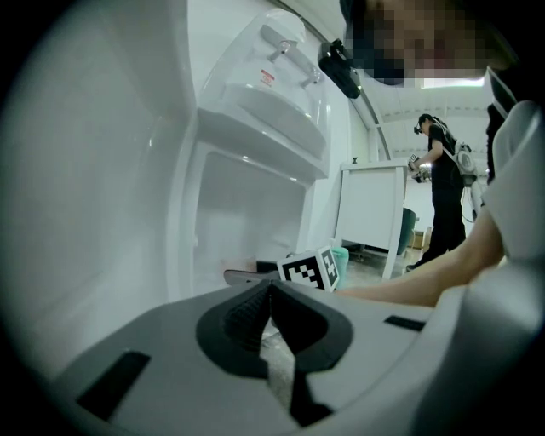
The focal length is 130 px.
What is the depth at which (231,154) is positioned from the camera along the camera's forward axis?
184 mm

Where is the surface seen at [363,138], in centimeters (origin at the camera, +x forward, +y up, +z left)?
(195.5, 153.8, -174.1)

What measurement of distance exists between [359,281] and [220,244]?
788 mm

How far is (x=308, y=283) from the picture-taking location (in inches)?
6.44

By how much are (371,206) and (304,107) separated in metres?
0.837

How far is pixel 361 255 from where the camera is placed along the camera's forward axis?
1.093 metres

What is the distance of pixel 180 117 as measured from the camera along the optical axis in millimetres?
88

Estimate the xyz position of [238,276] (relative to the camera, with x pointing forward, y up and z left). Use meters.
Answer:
(0.217, -0.107, 0.062)

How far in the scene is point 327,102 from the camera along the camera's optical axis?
27.5cm

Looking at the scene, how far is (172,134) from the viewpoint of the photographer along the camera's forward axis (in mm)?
91

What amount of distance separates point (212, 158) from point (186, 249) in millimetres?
134

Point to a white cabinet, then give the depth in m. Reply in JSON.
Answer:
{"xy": [370, 212], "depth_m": 0.785}

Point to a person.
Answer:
[445,184]

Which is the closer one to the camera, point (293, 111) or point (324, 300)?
point (324, 300)

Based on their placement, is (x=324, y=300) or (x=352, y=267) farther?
(x=352, y=267)

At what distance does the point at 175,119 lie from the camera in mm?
85

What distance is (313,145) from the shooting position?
0.213 m

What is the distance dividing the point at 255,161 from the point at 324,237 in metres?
0.811

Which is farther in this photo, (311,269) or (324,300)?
(311,269)
